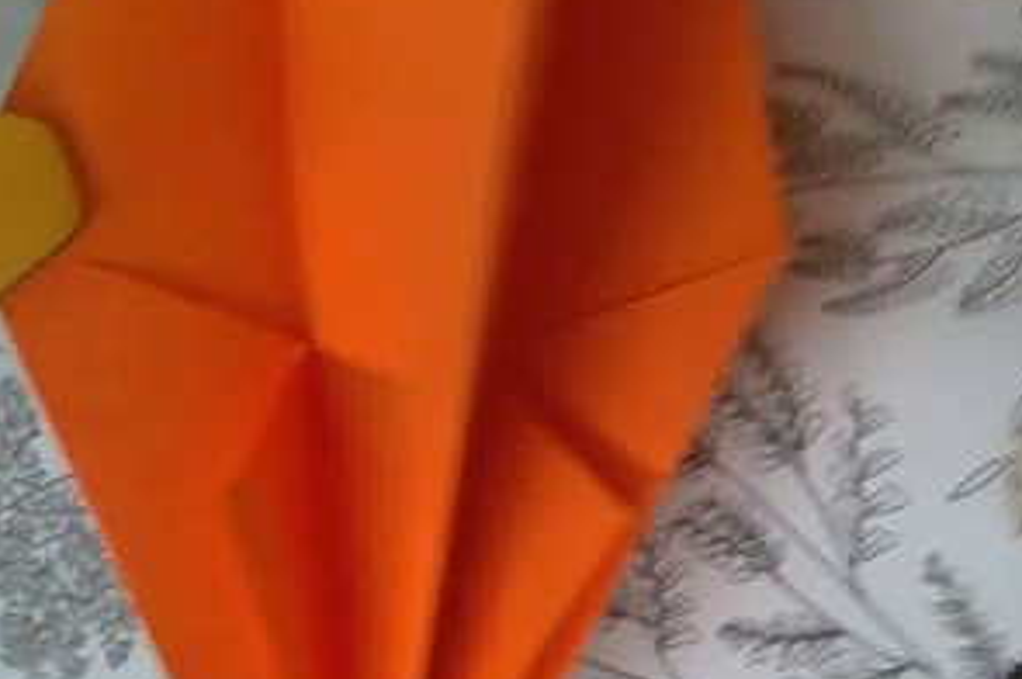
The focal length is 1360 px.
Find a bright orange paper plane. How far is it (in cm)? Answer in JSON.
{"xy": [393, 71], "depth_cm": 16.7}
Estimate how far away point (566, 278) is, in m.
0.170
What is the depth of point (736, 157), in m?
0.172
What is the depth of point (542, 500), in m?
0.164
